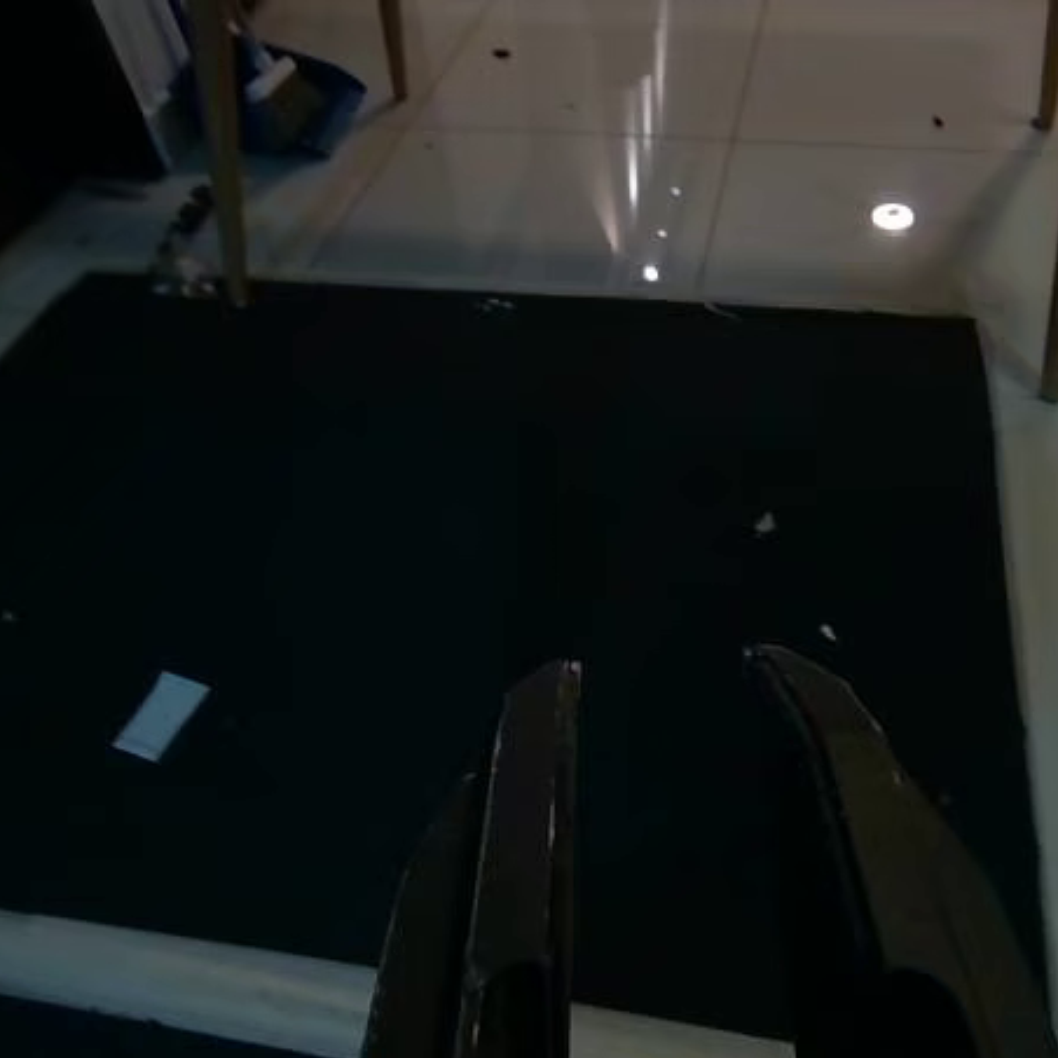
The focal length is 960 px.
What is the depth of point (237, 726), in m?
0.889
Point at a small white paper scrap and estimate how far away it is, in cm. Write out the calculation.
Position in the image: (174, 696)
Edges: (134, 755), (186, 680)
Span in pixels = √((186 - 134)² + (755 - 680)²) = 91 px
True span ≈ 8.1 cm
Depth = focal length × true span / span in pixels = 960 × 8.1 / 91 = 85.5 cm
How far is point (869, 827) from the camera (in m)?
0.076
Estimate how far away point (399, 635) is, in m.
0.936
